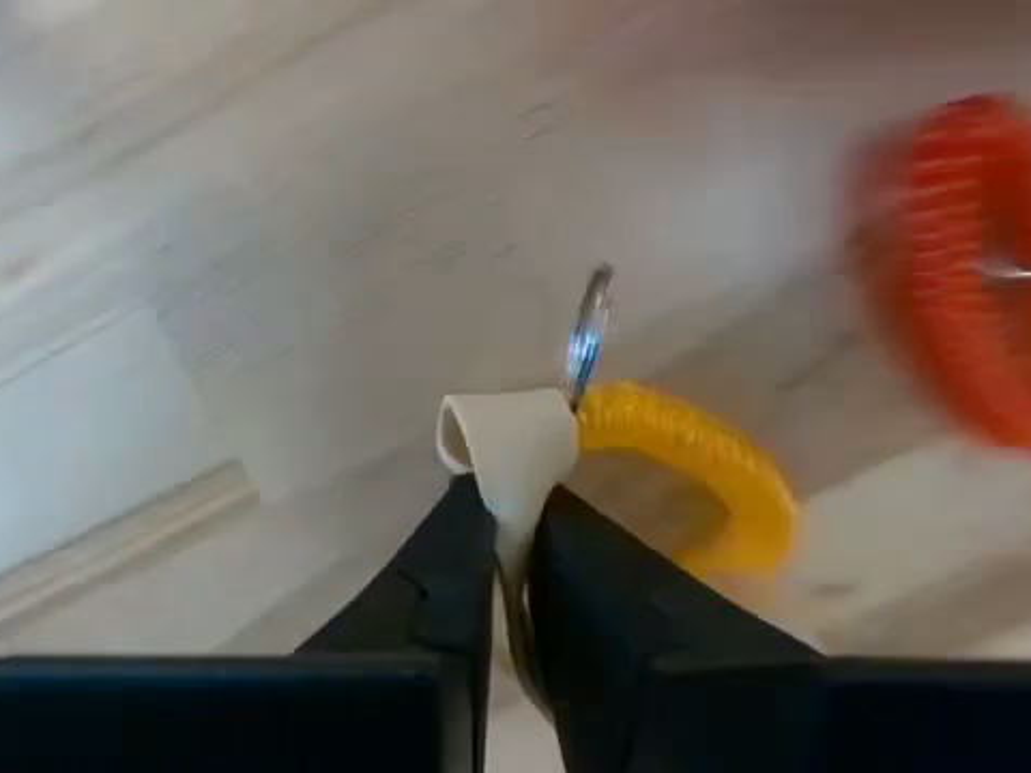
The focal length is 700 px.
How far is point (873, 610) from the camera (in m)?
0.133
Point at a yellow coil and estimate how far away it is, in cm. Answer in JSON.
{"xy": [639, 419], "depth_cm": 11.7}
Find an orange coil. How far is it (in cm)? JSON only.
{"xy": [1006, 336], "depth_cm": 12.0}
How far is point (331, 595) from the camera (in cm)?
13.0
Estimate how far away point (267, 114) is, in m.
0.115
